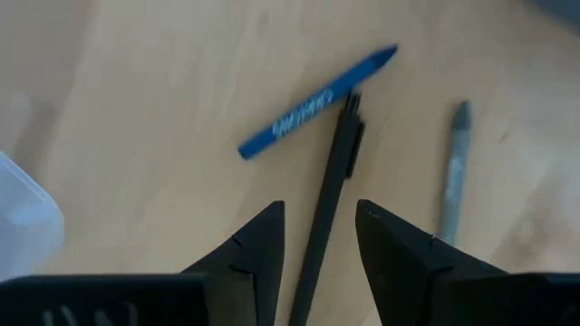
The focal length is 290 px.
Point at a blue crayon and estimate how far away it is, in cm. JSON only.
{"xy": [316, 103], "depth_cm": 13.8}
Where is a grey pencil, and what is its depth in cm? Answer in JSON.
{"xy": [457, 172], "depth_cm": 15.0}
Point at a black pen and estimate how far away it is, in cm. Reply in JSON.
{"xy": [334, 181], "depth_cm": 14.7}
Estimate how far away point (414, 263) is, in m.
0.064
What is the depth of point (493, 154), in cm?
15.1
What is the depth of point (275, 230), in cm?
9.3
